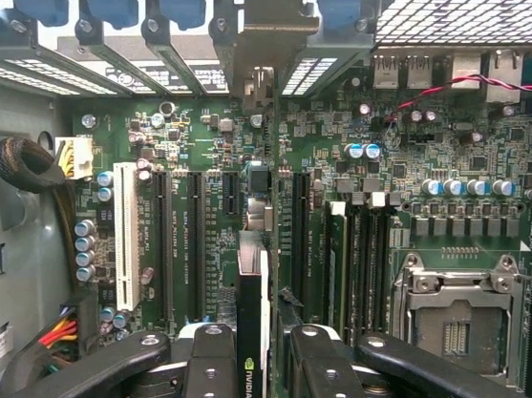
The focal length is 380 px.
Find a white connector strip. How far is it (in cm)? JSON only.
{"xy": [125, 171], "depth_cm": 21.4}
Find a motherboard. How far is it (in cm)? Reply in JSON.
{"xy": [393, 216], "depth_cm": 21.9}
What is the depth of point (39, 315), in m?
0.20
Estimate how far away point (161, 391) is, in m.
0.09
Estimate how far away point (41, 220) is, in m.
0.21
